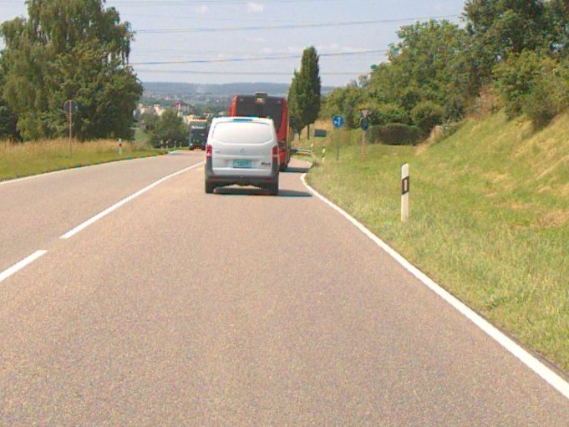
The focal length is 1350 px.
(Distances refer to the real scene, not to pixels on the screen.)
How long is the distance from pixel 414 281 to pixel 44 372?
21.2 ft

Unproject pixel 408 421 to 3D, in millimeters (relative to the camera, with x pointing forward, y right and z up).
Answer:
(7295, 665, -1057)

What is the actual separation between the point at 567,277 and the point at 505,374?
12.8ft

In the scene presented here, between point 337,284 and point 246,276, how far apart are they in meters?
1.10

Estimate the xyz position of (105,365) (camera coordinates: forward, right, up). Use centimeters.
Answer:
(872, -115, -93)

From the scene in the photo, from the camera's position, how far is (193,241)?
61.9 feet

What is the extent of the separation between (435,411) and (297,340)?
101 inches

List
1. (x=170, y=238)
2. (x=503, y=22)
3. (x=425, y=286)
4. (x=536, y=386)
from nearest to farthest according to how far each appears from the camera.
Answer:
(x=536, y=386), (x=425, y=286), (x=170, y=238), (x=503, y=22)

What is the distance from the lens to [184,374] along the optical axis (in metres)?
8.49

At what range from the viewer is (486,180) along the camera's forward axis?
115 feet

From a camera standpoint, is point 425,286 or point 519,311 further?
point 425,286

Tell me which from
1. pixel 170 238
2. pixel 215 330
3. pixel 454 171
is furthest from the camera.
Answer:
pixel 454 171

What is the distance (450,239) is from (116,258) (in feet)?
14.7

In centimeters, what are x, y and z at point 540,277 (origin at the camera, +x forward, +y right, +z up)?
(1268, 239, -57)

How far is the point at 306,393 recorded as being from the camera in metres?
7.98

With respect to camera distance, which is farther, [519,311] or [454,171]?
[454,171]

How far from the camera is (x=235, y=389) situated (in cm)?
806

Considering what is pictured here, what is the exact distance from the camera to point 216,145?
108ft

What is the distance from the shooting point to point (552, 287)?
1200 cm

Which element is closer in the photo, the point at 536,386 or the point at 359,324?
the point at 536,386

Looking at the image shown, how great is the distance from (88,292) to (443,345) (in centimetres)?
404

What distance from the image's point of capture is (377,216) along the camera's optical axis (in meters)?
23.8

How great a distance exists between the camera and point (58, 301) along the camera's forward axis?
1186 cm
